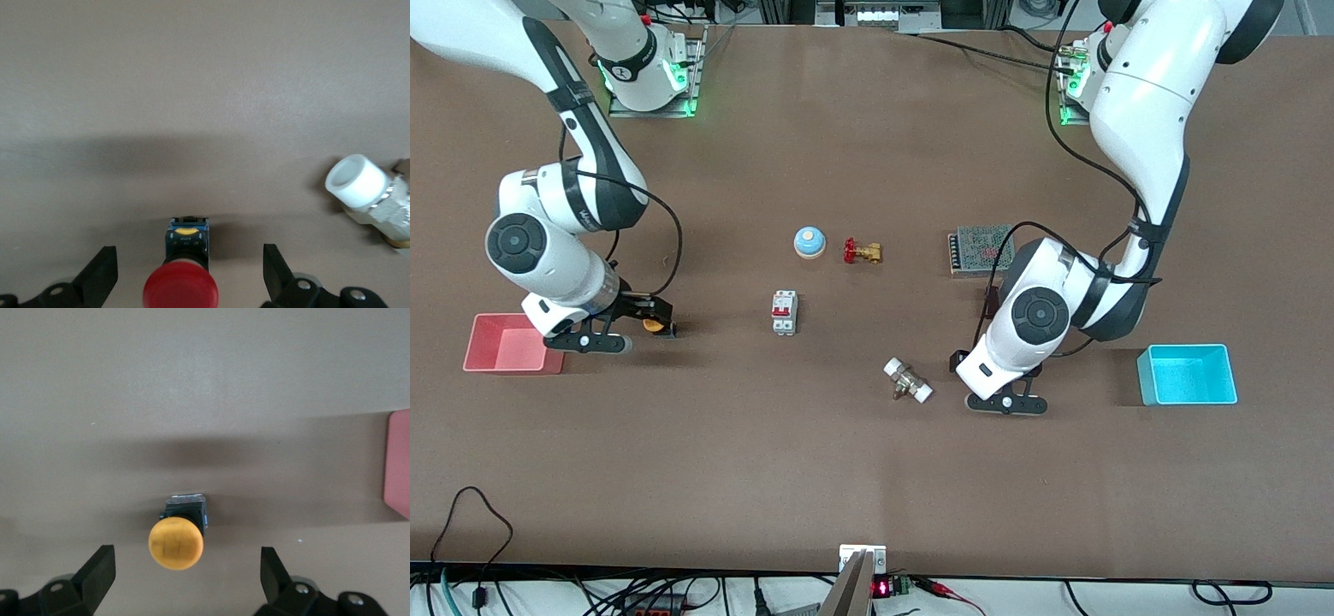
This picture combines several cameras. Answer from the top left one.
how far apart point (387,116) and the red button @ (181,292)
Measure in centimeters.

20.5 cm

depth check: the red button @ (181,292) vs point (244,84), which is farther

point (244,84)

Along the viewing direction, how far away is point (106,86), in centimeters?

19.6 cm

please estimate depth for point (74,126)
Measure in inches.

7.9 in

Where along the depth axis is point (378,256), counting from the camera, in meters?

0.215 m

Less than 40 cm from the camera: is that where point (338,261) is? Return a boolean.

true

